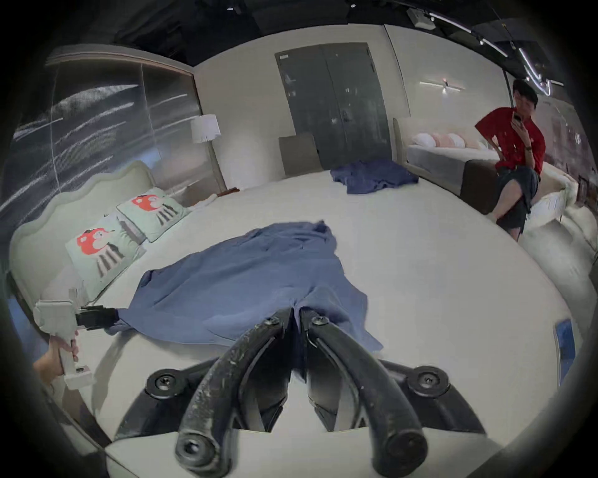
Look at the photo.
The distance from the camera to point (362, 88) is 1.88 meters.
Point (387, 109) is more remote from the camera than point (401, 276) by 1.75 meters.
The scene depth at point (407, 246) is 0.31 meters.
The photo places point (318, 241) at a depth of 0.39 meters.
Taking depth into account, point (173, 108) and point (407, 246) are 2.84 meters apart.
